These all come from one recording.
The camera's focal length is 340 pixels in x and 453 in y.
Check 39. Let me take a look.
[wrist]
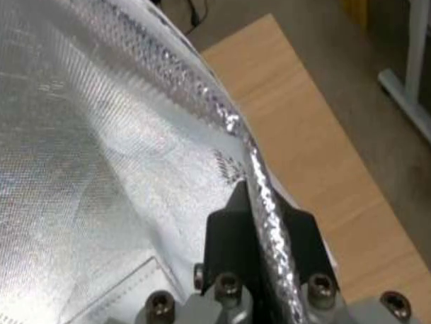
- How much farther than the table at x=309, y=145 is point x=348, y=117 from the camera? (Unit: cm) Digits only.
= 98.3
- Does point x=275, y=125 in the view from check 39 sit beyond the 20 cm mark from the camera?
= Yes.
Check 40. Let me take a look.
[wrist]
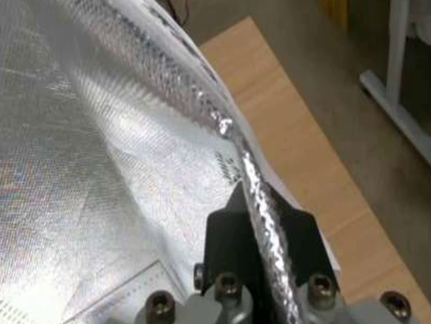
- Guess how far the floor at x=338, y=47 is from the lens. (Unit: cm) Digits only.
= 164.7
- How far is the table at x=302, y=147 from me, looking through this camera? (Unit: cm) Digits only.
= 42.3
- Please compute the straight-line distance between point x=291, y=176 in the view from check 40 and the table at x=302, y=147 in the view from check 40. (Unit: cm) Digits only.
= 3.7
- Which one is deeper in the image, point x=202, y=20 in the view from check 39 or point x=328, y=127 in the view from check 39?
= point x=202, y=20 in the view from check 39
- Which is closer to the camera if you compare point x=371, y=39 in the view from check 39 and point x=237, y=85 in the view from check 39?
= point x=237, y=85 in the view from check 39
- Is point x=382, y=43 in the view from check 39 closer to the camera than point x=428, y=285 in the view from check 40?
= No.
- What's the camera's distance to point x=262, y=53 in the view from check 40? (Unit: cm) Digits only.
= 54.7
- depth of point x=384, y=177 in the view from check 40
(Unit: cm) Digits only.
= 119.7
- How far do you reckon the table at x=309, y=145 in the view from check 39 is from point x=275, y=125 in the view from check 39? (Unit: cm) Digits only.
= 5.8
